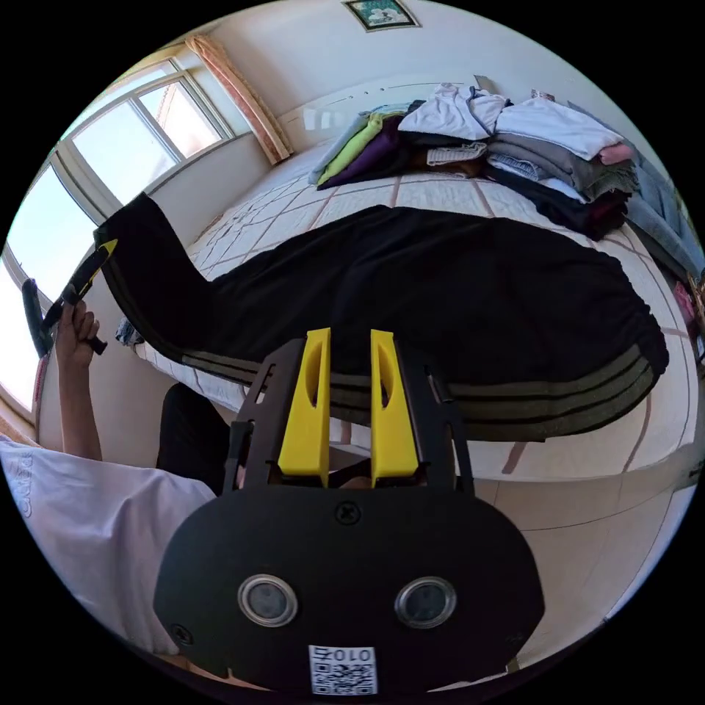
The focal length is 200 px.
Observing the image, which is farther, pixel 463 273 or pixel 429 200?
pixel 429 200

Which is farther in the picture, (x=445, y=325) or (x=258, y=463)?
(x=445, y=325)

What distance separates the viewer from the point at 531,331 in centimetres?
13.6

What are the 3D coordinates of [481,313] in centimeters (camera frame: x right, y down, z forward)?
(11.7, -4.2, 16.3)

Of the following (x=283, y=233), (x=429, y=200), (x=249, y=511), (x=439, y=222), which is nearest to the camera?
(x=249, y=511)

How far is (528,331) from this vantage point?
0.137 m

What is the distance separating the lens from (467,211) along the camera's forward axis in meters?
0.274

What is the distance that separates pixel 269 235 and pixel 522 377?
1.998 feet

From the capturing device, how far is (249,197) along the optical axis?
93.2 cm

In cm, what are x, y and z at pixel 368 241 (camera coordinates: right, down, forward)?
(2.0, -16.5, 25.8)

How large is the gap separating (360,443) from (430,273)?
0.206 meters

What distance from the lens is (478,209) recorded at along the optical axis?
0.883 feet

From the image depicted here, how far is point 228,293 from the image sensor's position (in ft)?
1.144

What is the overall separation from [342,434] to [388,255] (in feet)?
0.718

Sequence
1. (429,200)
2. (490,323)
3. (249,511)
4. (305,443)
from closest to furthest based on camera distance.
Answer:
(249,511) < (305,443) < (490,323) < (429,200)

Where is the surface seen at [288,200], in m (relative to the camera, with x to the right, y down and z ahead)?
(-0.234, -0.566, 0.579)

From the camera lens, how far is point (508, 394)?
0.124 m

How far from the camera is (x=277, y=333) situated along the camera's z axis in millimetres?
255

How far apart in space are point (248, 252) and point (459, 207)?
511 mm

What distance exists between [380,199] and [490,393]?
45.6cm

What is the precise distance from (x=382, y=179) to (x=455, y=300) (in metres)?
0.506

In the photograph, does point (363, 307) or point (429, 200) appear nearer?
point (363, 307)

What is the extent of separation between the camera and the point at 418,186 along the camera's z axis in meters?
0.359
